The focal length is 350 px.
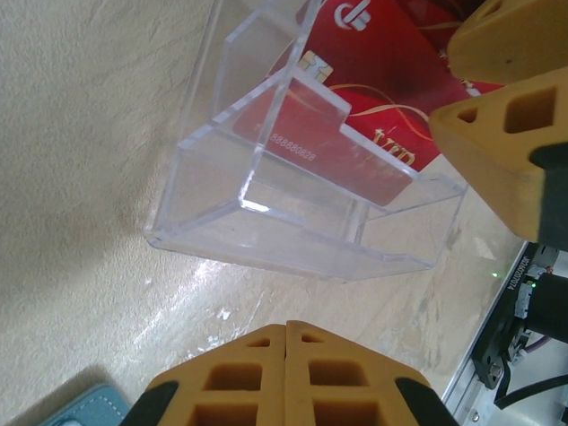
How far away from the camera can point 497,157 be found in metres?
0.075

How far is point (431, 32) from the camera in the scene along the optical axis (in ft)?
0.334

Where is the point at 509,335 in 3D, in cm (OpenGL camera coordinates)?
(22.7, -12.4, -35.2)

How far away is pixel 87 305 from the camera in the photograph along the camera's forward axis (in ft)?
0.367

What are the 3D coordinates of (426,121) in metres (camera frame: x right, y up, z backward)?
(0.051, 0.033, -0.124)

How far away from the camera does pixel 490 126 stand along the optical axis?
0.081m

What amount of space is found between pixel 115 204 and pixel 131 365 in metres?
0.059

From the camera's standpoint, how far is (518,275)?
0.361 m

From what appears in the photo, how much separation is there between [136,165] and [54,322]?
0.180ft

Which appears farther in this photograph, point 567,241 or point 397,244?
point 397,244

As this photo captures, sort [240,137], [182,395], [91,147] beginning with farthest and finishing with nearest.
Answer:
[240,137] > [91,147] > [182,395]

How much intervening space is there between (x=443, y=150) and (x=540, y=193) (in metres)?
0.034

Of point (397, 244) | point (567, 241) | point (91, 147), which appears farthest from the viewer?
point (397, 244)

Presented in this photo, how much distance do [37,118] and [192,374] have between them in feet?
0.269

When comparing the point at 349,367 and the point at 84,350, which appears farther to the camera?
the point at 84,350

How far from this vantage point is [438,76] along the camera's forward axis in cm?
11.2

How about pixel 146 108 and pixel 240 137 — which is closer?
pixel 146 108

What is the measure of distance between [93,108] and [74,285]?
55mm

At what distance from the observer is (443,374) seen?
0.971ft

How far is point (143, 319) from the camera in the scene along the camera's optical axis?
124 millimetres

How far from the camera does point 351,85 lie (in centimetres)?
10.6

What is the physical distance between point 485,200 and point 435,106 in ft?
0.141

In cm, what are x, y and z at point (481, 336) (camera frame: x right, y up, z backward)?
(18.9, -11.8, -33.4)
